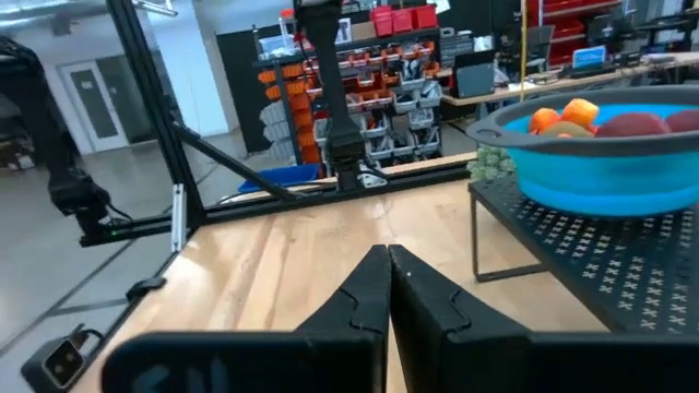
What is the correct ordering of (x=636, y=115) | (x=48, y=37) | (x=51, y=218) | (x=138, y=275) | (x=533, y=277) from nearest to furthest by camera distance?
(x=636, y=115)
(x=533, y=277)
(x=138, y=275)
(x=51, y=218)
(x=48, y=37)

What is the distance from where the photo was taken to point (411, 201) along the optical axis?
2.440 ft

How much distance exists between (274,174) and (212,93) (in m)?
2.91

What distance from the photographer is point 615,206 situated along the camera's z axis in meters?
0.28

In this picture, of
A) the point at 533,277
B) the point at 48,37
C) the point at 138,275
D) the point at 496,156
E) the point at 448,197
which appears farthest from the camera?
the point at 48,37

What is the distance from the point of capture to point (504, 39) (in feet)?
14.55

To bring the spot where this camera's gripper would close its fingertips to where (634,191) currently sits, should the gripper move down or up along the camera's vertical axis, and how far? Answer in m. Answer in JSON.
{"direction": "up", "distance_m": 0.025}

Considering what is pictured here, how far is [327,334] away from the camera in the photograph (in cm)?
3.5

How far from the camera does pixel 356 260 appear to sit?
0.57 metres

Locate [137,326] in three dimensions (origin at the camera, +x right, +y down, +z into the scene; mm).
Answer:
(-308, 182, 504)

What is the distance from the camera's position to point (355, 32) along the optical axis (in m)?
2.34

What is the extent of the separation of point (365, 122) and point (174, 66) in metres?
3.78

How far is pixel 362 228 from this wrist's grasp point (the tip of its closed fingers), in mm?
562

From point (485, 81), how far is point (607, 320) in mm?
2363

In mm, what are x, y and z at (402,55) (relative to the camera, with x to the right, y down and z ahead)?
(339, -957, 2328)

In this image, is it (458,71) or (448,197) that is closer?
(448,197)

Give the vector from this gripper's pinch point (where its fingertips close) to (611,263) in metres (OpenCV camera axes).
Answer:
(0.173, 0.026, 0.139)

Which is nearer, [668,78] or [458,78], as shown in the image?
[458,78]

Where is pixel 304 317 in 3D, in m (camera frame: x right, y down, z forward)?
(-0.061, 0.153, 0.463)

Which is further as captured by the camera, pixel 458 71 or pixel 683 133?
pixel 458 71

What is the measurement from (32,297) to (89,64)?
3.65 metres

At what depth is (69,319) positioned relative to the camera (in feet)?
6.69

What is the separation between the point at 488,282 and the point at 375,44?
7.176ft

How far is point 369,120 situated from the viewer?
2496mm

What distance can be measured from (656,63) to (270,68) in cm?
280.2

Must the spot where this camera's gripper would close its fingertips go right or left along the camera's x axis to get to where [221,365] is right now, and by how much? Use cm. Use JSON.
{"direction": "left", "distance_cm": 2.4}

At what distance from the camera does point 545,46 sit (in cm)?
346.5
